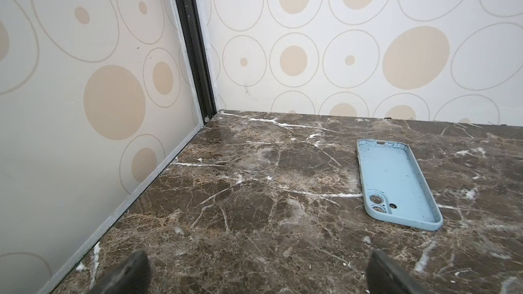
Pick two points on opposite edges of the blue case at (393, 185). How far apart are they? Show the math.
Actual size ≈ 8.1 cm
Edges: (362, 189), (426, 181)
Apparent size = √((426 - 362)² + (189 - 181)²) = 64 px
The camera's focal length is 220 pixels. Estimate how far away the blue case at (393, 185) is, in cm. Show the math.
Distance from the camera = focal length · actual size / apparent size = 220 · 8.1 / 64 = 27.8 cm
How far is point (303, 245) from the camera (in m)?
0.227
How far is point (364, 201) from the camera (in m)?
0.260
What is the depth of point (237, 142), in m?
0.399
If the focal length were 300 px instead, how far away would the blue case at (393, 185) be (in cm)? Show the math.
Distance from the camera = focal length · actual size / apparent size = 300 · 8.1 / 64 = 38.0 cm
